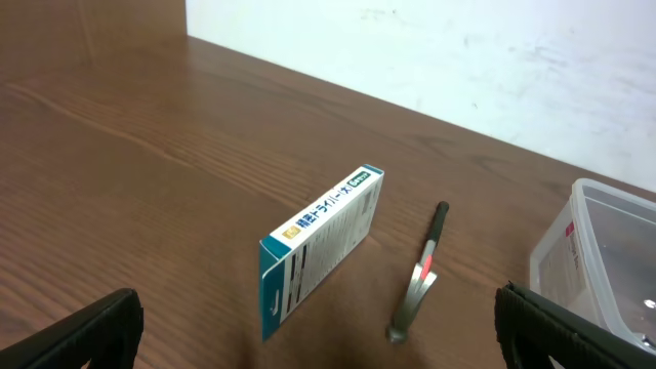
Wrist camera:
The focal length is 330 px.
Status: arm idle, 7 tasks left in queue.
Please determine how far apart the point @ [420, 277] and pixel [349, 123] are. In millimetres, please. I'd say 308 millimeters.
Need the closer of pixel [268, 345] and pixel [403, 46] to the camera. Looks like pixel [268, 345].
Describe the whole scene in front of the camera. A brown wood-grain table stands against a pale wall. A narrow white and teal box with Japanese writing stands on it, next to a slim tool with a black handle and a patch of red. A clear plastic container is at the right edge, and two dark gripper fingers show in the lower corners.
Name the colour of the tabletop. Brown
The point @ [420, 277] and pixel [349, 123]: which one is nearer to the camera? Closer: the point @ [420, 277]
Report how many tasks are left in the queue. There are 7 tasks left in the queue.
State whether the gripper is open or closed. Open
